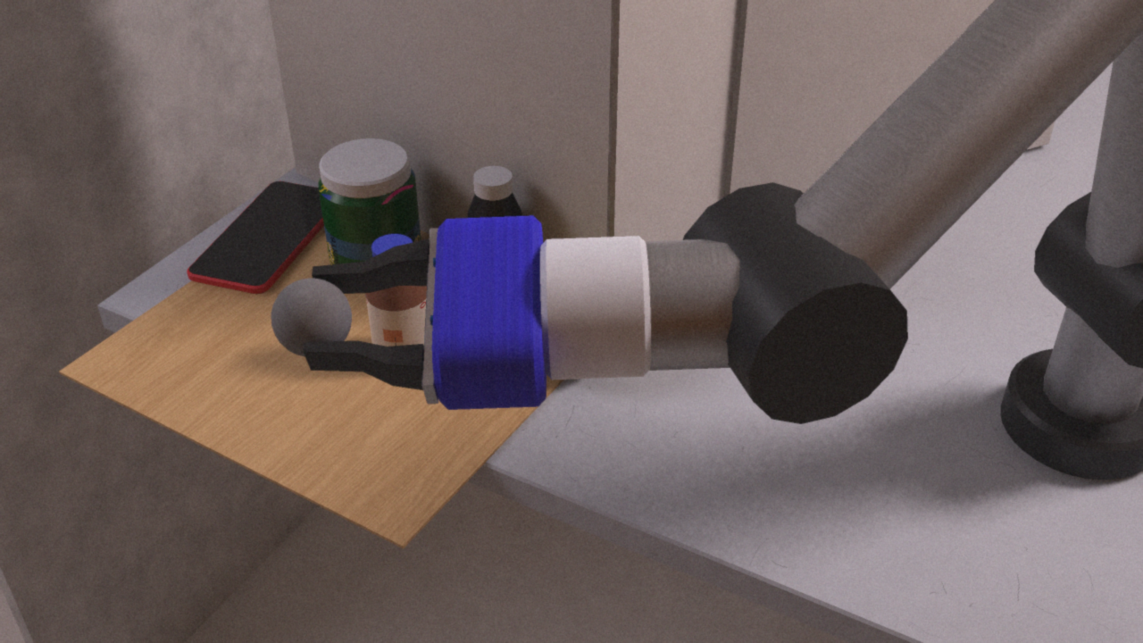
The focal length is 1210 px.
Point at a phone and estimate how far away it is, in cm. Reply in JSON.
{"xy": [262, 239], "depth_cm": 105.9}
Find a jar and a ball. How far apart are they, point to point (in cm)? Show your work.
Jar: at (366, 197), depth ~ 96.9 cm
Ball: at (310, 314), depth ~ 59.1 cm
Difference across the image ~ 10.2 cm
Depth difference = 96.9 - 59.1 = 37.8 cm
Total distance = sqrt(difference across the image**2 + depth difference**2) = sqrt(10.2**2 + 37.8**2) = 39.2 cm
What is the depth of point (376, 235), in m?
0.987
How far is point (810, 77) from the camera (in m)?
1.022
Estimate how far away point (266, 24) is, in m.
1.549
